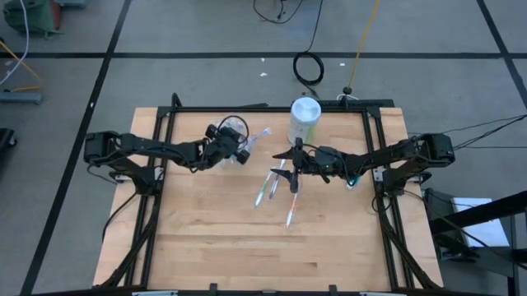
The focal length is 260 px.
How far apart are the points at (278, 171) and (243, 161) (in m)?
0.14
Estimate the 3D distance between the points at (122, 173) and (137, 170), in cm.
5.3
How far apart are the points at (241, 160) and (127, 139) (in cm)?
37.3
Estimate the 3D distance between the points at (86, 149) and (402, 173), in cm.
91.8
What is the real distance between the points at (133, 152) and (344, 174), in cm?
60.2
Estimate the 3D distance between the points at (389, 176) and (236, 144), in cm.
53.7
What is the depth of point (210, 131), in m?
0.93
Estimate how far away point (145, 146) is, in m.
0.71
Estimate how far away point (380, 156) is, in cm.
74.2
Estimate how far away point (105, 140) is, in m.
0.70
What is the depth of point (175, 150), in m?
0.78
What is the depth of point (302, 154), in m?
0.79
